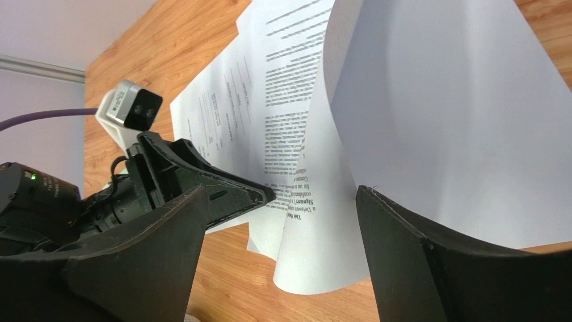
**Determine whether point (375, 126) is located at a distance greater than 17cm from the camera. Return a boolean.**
True

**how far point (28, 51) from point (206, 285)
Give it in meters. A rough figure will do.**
0.76

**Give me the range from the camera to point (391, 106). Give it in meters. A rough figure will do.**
0.21

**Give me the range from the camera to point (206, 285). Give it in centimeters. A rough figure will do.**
38

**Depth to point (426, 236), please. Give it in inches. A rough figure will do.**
3

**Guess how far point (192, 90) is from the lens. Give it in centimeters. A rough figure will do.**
41

